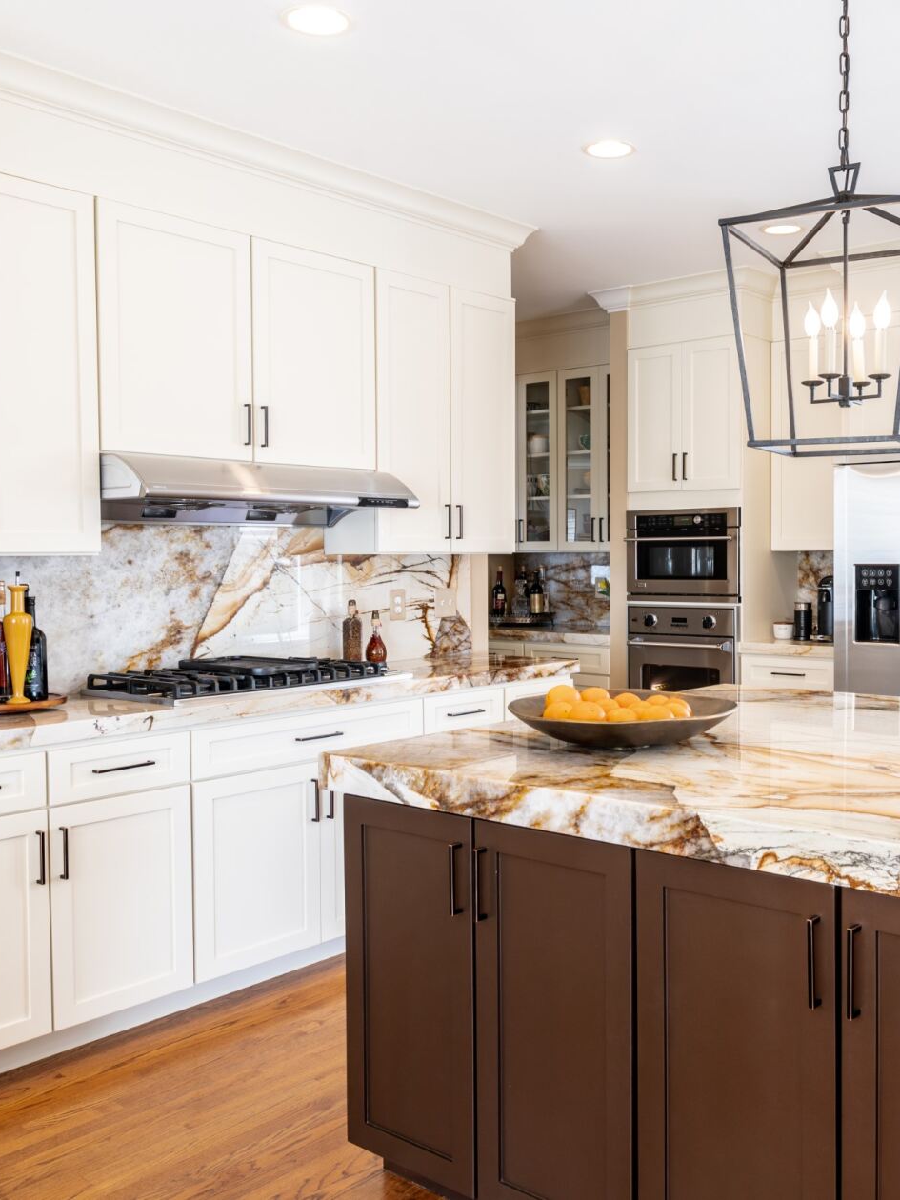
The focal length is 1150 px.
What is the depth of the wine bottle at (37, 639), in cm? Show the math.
Opposite edges: (33, 595), (33, 701)
Physical span ≈ 29.7 cm
Apparent span = 701 − 595 = 106 px
Distance from the camera = focal length × physical span ÷ apparent span = 1150 × 29.7 ÷ 106 = 322.2 cm
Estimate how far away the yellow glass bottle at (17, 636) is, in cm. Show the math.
Opposite edges: (17, 582), (17, 704)
Physical span ≈ 33.5 cm
Apparent span = 704 − 582 = 122 px
Distance from the camera = focal length × physical span ÷ apparent span = 1150 × 33.5 ÷ 122 = 315.8 cm
